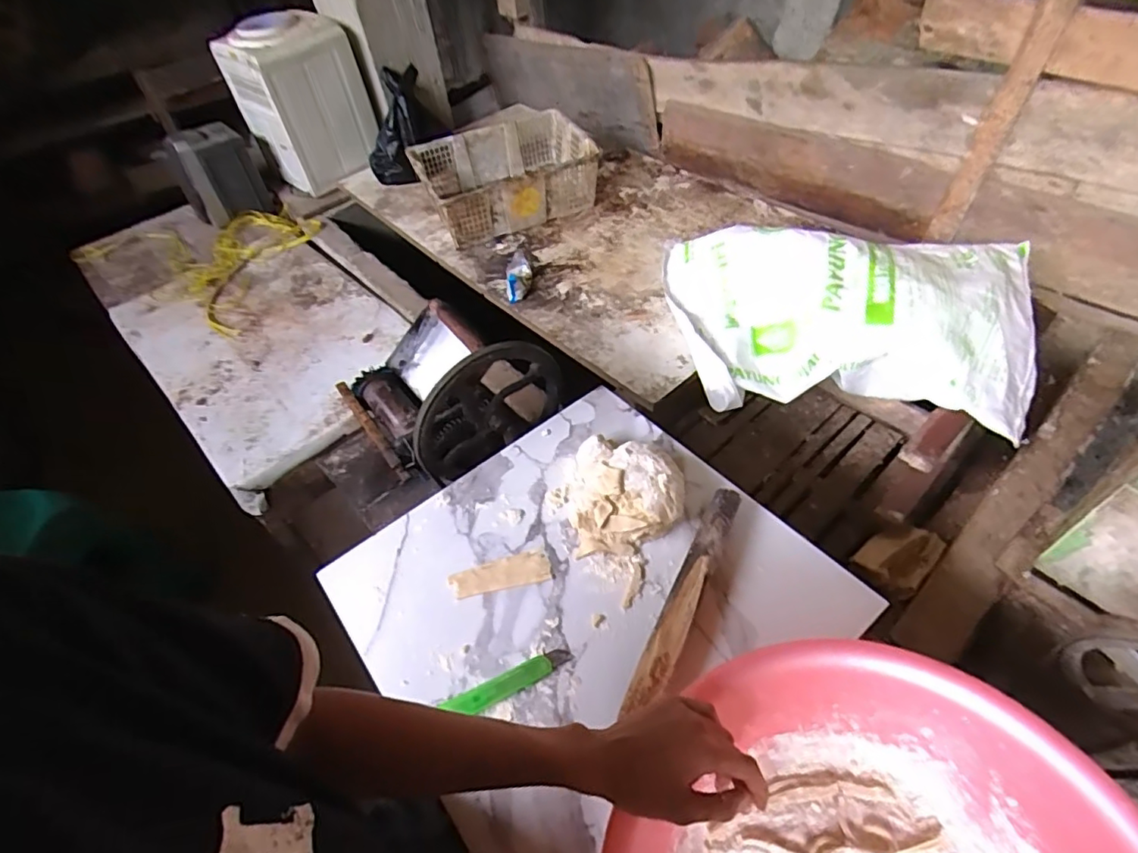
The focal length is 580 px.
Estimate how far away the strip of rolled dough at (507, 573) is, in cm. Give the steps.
Opposite edges: (449, 584), (550, 563)
Physical size ~ 12.8 cm
Apparent size = sqrt((550 - 449)**2 + (584 - 563)**2) = 103 px
Distance from the camera = focal length * physical size / apparent size = 580 * 12.8 / 103 = 72.1 cm
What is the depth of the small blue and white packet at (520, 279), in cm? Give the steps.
Opposite edges: (517, 249), (517, 302)
Physical size ~ 12.9 cm
Apparent size = 302 - 249 = 53 px
Distance from the camera = focal length * physical size / apparent size = 580 * 12.9 / 53 = 141.2 cm
